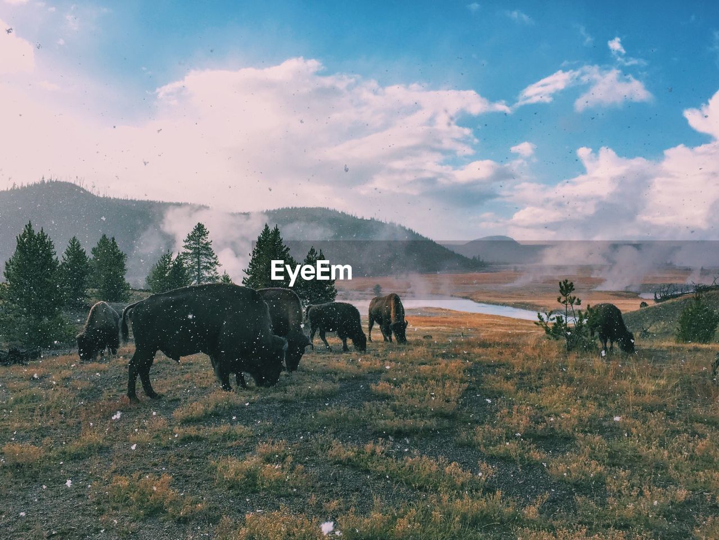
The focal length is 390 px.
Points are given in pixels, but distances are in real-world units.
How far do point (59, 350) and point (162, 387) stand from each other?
18796mm

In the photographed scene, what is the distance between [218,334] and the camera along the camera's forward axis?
1114 cm

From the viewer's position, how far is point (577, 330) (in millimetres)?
18016

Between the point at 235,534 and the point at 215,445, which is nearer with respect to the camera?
the point at 235,534

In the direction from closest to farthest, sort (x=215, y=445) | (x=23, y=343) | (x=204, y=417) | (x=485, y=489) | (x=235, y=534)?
(x=235, y=534) → (x=485, y=489) → (x=215, y=445) → (x=204, y=417) → (x=23, y=343)

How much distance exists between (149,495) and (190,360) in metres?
13.0

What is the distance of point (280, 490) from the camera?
6465 millimetres

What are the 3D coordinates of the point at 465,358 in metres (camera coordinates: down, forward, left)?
(3.88, 17.19, -4.66)

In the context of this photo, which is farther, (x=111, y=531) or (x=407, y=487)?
(x=407, y=487)

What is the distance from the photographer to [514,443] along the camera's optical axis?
8242mm

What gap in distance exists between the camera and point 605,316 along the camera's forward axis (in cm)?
1772

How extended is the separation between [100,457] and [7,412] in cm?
519

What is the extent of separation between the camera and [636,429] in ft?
28.7

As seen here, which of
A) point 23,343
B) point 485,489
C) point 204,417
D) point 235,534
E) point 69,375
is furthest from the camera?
point 23,343

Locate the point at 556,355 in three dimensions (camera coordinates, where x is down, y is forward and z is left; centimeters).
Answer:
(368, 1670, -844)

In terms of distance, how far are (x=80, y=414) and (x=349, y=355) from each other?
36.0 feet

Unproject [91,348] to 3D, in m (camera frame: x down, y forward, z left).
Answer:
(3.94, 19.56, 13.43)

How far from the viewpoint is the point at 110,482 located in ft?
22.5

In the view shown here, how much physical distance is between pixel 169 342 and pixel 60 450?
3281 millimetres

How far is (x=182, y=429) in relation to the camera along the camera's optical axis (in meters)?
8.94

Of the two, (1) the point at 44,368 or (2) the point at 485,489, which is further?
(1) the point at 44,368

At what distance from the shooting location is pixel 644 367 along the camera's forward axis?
551 inches

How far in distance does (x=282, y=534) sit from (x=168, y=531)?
66.2 inches
